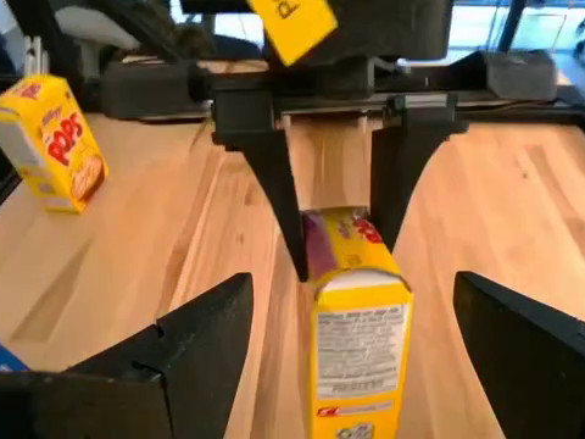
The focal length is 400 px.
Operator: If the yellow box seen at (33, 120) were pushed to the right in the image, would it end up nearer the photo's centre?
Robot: yes
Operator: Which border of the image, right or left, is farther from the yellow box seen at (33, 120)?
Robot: right
